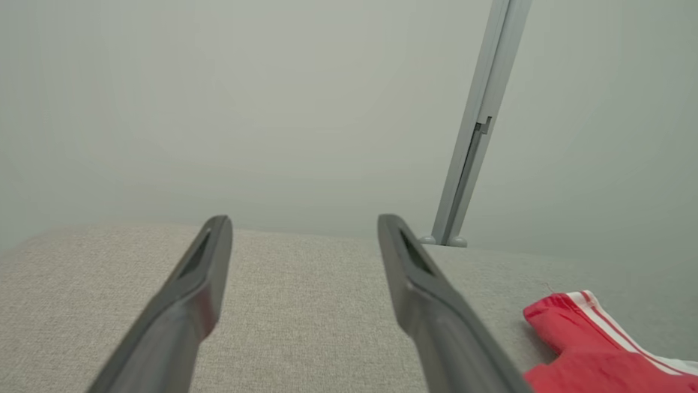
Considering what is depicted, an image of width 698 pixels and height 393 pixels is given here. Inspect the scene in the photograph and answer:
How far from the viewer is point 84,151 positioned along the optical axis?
0.642 m

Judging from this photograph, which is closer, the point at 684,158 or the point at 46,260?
the point at 46,260

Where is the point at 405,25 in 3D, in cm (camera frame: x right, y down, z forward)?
(9.6, -29.2, 63.8)

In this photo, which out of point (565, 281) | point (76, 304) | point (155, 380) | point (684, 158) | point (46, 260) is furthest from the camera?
point (684, 158)

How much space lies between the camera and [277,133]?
0.679 metres

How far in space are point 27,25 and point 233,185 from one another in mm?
436

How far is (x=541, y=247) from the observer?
855 mm

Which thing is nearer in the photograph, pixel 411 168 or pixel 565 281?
pixel 565 281

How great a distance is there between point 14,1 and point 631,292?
97.7cm

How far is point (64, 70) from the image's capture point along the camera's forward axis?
23.05 inches

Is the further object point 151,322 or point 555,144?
point 555,144

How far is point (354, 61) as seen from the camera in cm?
65.0

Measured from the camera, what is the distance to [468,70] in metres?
0.683

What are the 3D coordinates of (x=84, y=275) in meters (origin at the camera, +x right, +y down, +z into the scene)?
(-0.251, 0.076, 0.323)

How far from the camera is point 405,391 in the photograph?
25.7 cm

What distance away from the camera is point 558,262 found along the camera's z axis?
1.659 ft

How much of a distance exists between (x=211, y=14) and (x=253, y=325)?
1.721 feet

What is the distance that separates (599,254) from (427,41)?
2.065ft

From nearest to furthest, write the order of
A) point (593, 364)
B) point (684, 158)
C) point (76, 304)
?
point (593, 364) → point (76, 304) → point (684, 158)

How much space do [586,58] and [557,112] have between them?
105 mm

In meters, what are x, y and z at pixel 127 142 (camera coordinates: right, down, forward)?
(-0.412, -0.102, 0.647)

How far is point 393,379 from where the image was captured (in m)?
0.265

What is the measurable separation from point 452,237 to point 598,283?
380 mm
